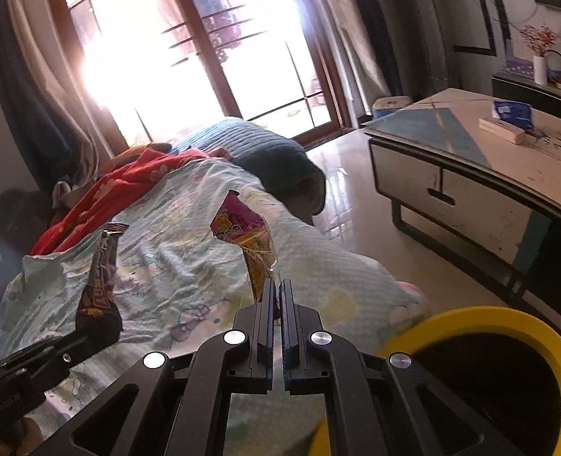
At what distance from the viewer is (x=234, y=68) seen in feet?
4.921

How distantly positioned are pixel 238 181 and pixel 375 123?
1.999 ft

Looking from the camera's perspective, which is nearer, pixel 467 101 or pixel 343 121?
pixel 467 101

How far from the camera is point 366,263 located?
0.229m

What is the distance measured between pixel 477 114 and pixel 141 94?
180.4cm

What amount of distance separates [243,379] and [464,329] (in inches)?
8.73

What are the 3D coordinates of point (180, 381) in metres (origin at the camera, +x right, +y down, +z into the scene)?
(-0.031, 0.048, 0.064)

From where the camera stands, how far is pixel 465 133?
1.874ft

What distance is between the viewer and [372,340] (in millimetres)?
169

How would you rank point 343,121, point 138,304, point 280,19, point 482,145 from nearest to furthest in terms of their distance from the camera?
point 138,304, point 482,145, point 280,19, point 343,121

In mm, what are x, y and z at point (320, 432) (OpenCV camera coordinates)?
(33, 163, 155)

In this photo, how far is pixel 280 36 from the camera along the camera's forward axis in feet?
4.842

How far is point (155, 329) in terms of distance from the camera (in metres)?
0.226

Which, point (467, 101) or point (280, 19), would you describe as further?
point (280, 19)

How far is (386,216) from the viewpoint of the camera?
1.076 m

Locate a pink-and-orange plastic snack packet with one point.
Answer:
[251,242]

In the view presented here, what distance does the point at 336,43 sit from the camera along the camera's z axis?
1.445 meters

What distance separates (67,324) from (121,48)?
5.565 feet
